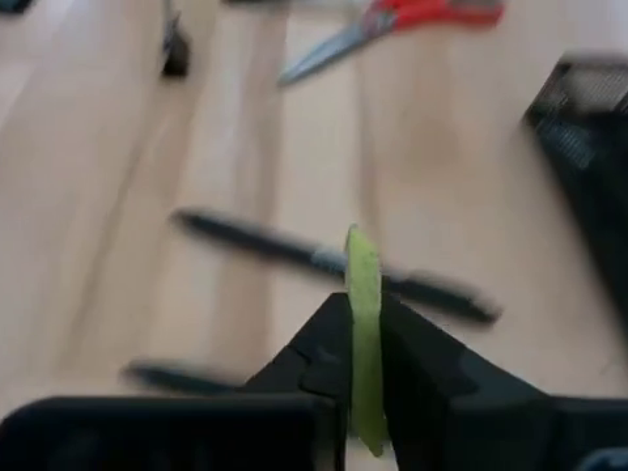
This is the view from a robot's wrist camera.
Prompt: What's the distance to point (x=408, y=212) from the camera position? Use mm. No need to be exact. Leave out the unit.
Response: 201

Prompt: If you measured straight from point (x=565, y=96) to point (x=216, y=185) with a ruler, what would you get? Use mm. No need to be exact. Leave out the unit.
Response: 184

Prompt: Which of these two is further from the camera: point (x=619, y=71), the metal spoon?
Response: No metal spoon in this image.

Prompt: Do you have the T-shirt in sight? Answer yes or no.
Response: No.

